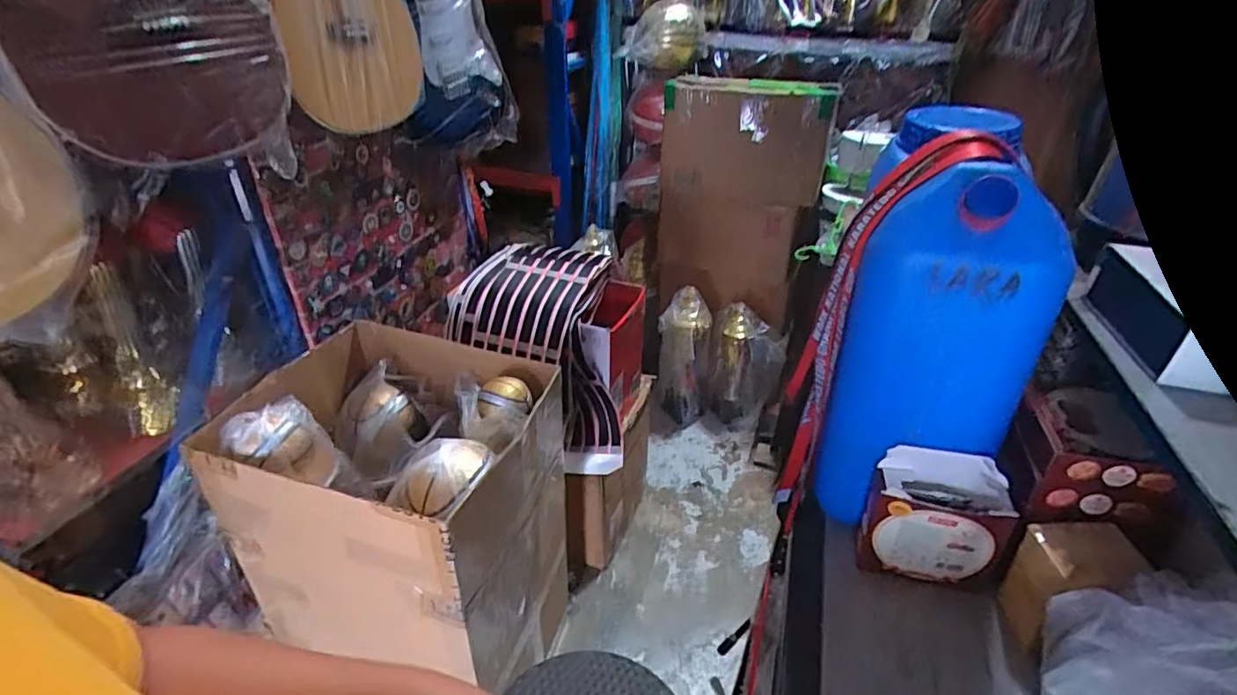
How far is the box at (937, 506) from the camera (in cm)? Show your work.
Opposite edges: (862, 517), (1019, 516)
Actual span ~ 16.7 cm
Span in pixels = sqrt((1019 - 862)**2 + (517 - 516)**2) = 157 px
Focal length ~ 580 px
Depth = focal length * actual span / span in pixels = 580 * 16.7 / 157 = 61.7 cm
